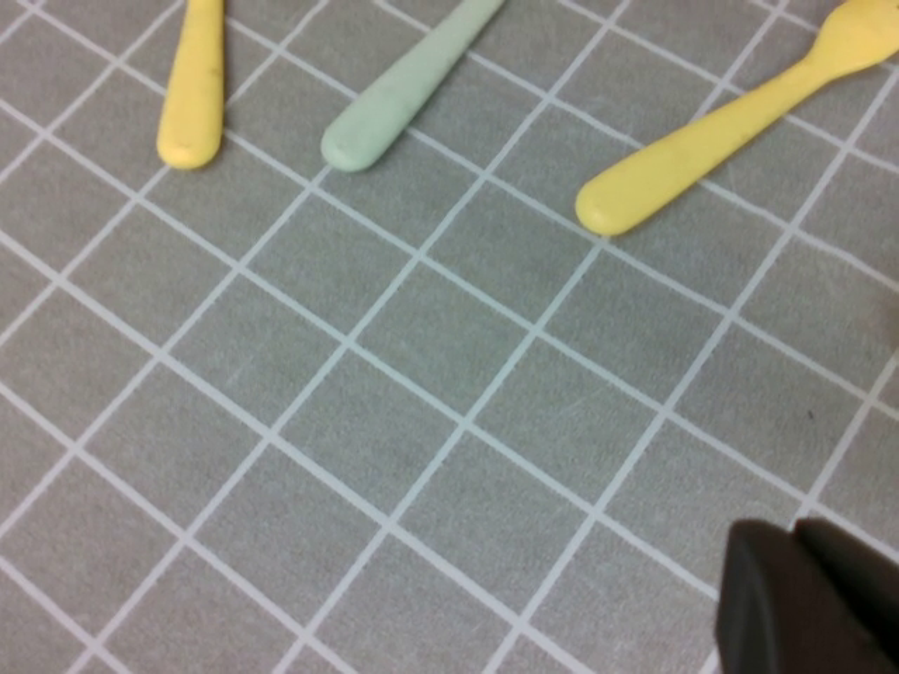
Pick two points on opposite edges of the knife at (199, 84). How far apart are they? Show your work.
True size ≈ 2.0 cm
Edge pixels: (167, 80), (223, 88)
Size in pixels = √((223 − 167)² + (88 − 80)²) = 57 px
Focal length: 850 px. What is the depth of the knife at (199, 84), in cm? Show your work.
Distance = focal length × true size / size in pixels = 850 × 2.0 / 57 = 29.8 cm
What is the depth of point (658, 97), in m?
0.299
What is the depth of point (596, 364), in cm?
26.5
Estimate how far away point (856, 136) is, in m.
0.289
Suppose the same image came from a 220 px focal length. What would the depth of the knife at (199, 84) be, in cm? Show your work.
Distance = focal length × true size / size in pixels = 220 × 2.0 / 57 = 7.7 cm
